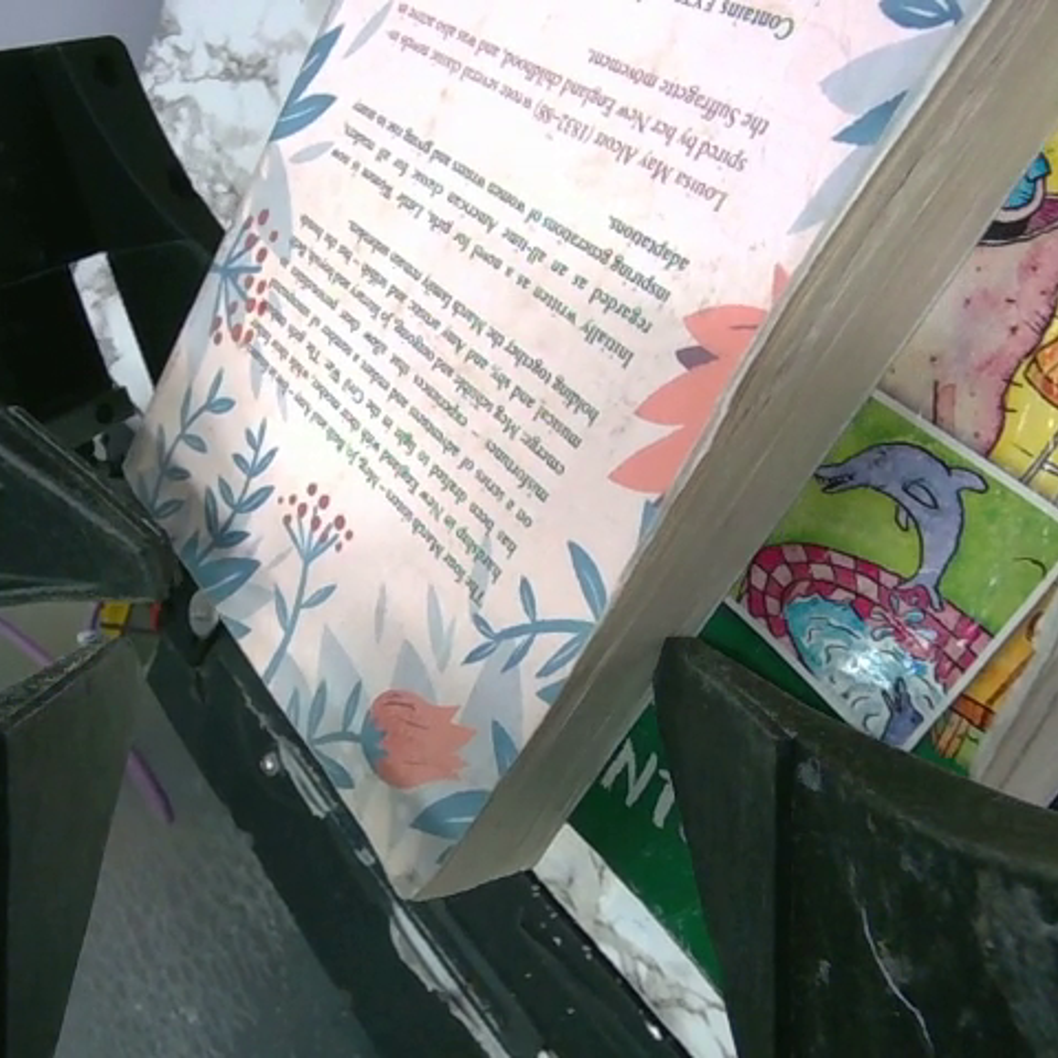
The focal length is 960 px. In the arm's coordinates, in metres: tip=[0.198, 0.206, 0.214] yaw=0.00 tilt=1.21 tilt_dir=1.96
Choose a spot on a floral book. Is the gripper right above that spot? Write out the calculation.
Floral book: pixel (611, 219)
Going straight down, the gripper lands at: (409, 654)
Offset right in the picture ≈ 0.043 m
Offset up in the picture ≈ 0.058 m
Picture right, in the arm's axes = (cos(yaw), sin(yaw)) = (cos(0.00), sin(0.00)) = (1.000, 0.000)
Picture up, in the arm's axes = (-sin(yaw), cos(yaw)) = (0.000, 1.000)
Move = offset right * picture right + offset up * picture up = 0.043 * (1.000, 0.000) + 0.058 * (0.000, 1.000) = (0.043, 0.058) m
New position = tip + move = (0.198, 0.206) + (0.043, 0.058) = (0.241, 0.264) m
Length of the move = sqrt(0.043^2 + 0.058^2) = 0.072 m
Lined up (within 0.02 m)? 0.072 >= 0.02, so no
